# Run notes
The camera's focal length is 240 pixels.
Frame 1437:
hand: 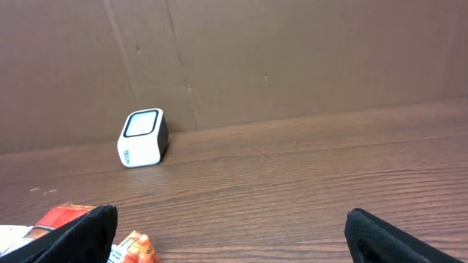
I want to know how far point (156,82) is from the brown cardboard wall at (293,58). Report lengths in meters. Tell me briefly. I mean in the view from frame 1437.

Best guess: 0.346 metres.

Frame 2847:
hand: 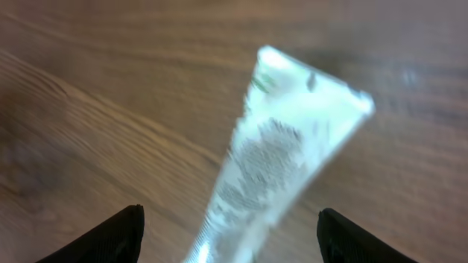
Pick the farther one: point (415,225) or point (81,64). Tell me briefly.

Point (81,64) is the farther one.

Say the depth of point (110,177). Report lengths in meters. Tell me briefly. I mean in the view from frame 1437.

Roughly 0.506 metres from the viewpoint.

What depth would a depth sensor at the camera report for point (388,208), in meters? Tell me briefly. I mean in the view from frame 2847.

It's 0.161 metres away.

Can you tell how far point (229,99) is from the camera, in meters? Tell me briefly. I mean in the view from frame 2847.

The camera is 0.191 metres from point (229,99).

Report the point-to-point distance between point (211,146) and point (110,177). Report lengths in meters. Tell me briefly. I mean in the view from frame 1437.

About 0.227 metres, straight-line.

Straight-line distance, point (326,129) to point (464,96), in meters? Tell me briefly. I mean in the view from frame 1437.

I'd say 0.355 metres.

